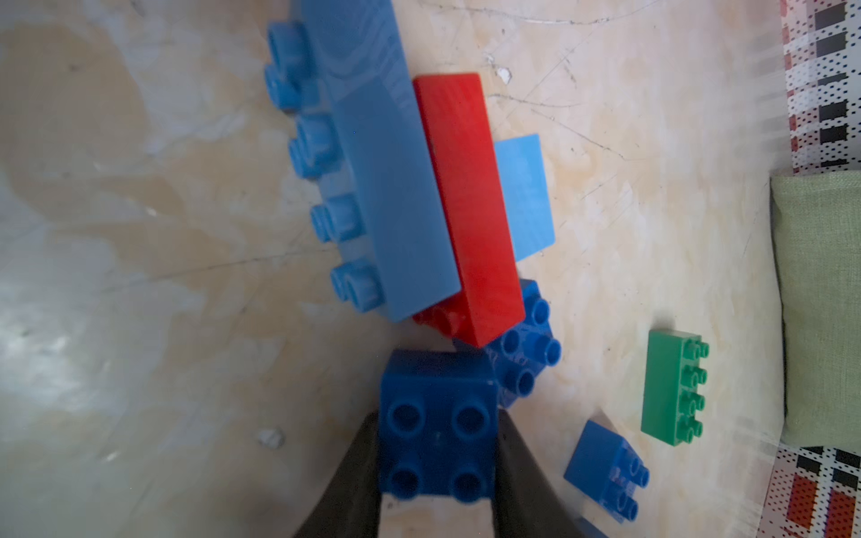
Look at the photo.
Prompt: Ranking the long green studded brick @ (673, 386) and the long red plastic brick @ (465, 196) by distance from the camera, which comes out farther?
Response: The long green studded brick

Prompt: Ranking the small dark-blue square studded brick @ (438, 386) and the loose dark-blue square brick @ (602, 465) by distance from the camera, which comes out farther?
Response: The loose dark-blue square brick

